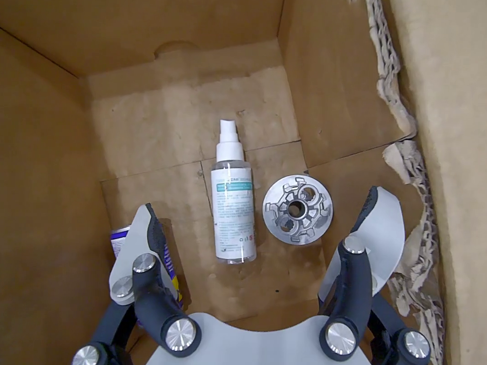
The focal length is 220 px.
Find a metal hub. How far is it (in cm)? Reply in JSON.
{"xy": [298, 211], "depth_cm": 18.6}
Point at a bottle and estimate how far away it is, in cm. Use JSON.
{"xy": [231, 179], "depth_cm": 19.8}
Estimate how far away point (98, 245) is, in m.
0.211
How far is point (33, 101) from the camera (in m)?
0.170
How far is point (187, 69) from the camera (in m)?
0.227
